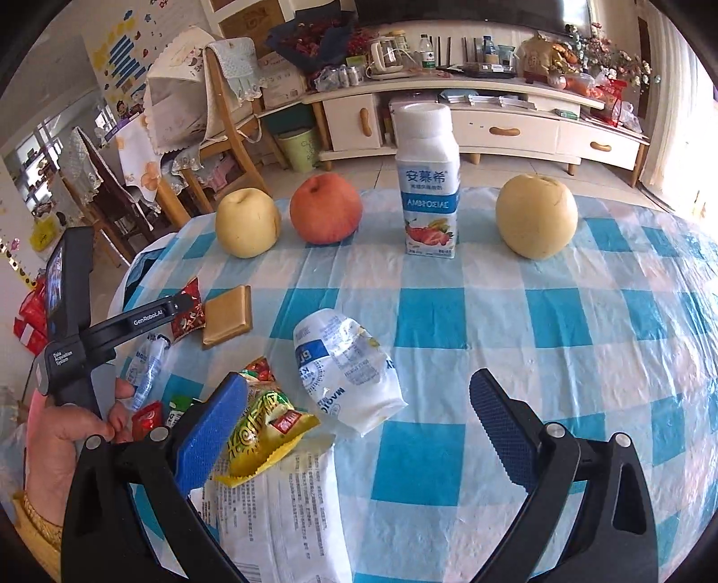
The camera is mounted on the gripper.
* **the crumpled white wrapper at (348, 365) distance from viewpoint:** 18 centimetres
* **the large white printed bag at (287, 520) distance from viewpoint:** 12 centimetres
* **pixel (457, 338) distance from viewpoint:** 20 centimetres
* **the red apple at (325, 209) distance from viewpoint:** 25 centimetres
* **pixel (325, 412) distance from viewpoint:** 18 centimetres
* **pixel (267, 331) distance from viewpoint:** 24 centimetres
